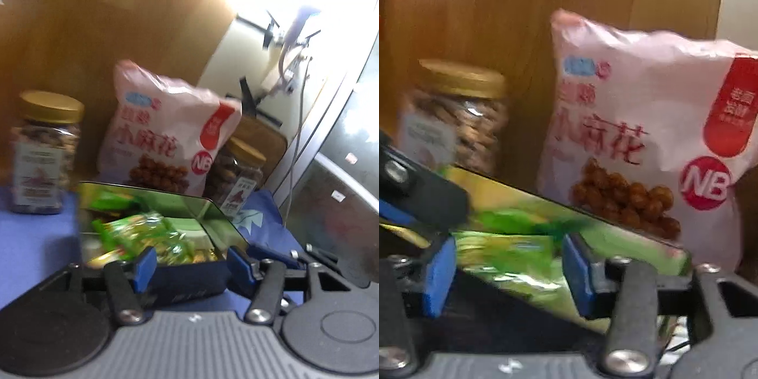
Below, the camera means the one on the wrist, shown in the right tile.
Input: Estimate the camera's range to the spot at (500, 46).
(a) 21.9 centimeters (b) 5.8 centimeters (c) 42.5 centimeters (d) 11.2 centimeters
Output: c
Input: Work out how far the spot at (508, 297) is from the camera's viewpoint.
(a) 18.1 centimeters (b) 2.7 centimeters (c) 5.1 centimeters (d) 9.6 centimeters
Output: a
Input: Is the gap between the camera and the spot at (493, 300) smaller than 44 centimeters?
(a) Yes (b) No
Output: a
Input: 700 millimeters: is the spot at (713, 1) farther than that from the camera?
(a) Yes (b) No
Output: b
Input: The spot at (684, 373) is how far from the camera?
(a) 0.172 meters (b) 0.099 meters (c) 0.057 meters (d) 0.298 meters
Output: c
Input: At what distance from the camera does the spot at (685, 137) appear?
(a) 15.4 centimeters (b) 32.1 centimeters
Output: b
